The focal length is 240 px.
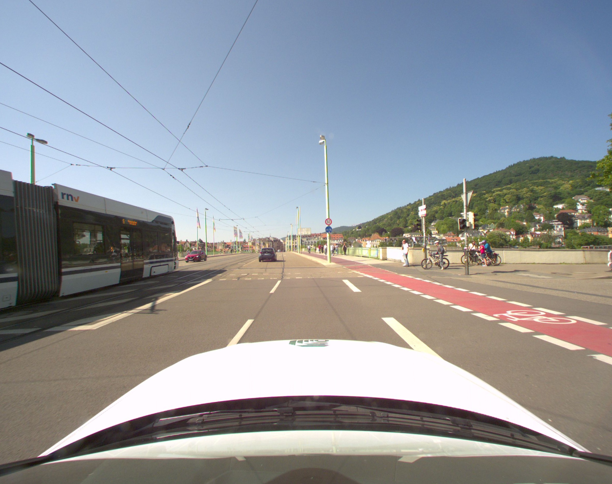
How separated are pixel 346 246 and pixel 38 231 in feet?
91.8

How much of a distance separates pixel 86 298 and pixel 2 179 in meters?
3.69

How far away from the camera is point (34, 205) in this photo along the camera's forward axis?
6939 mm

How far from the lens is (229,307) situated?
20.8ft

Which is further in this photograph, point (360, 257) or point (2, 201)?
point (360, 257)

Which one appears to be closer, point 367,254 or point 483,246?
point 483,246

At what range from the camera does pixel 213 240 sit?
60948 mm

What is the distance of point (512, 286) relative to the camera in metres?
8.92

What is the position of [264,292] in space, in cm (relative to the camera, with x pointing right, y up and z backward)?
(-138, -167, -813)

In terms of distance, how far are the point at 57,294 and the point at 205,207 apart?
50025 millimetres

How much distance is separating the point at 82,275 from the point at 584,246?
119 feet

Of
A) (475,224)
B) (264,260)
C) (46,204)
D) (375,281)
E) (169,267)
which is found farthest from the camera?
(264,260)

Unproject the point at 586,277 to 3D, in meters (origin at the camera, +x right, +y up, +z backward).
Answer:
(12.40, -1.58, -10.82)

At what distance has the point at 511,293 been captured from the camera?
24.8 ft

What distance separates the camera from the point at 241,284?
9.97 metres

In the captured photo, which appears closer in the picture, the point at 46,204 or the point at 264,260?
the point at 46,204

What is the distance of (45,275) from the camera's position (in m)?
7.07

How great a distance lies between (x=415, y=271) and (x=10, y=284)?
15419 millimetres

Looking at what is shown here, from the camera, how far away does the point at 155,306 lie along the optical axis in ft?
21.1

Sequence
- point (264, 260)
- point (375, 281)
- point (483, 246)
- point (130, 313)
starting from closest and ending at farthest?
1. point (130, 313)
2. point (375, 281)
3. point (483, 246)
4. point (264, 260)

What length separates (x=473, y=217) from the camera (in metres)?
12.2

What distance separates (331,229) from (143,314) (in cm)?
1656

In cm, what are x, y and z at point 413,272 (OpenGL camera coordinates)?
(586, -166, -1329)
